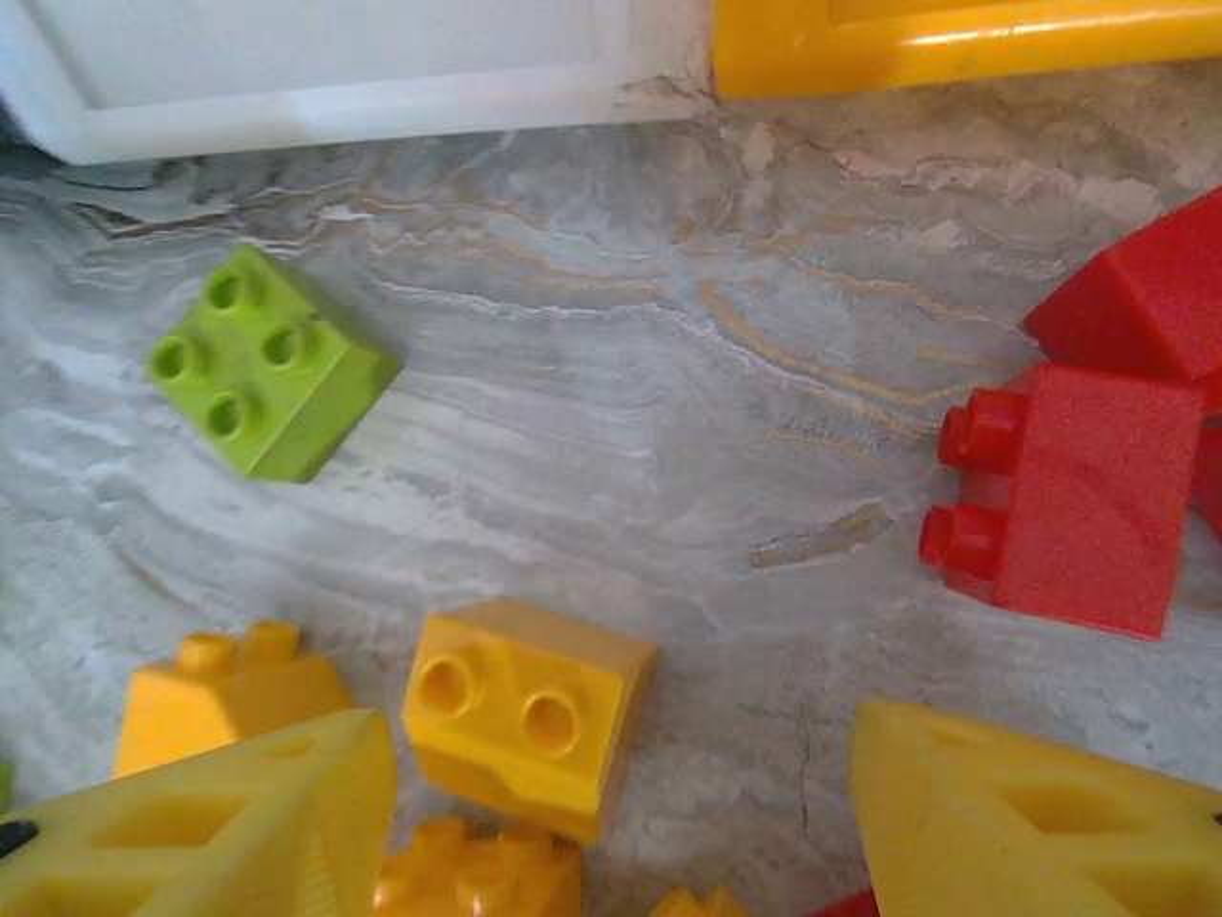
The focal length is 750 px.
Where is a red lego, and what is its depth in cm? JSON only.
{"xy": [1062, 526], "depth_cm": 9.1}
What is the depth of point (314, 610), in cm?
14.8
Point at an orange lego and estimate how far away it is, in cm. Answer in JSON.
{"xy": [231, 688], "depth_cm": 12.0}
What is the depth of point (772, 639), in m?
0.13
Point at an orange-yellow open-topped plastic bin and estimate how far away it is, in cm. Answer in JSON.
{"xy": [774, 46], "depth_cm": 10.1}
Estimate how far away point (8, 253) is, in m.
0.17
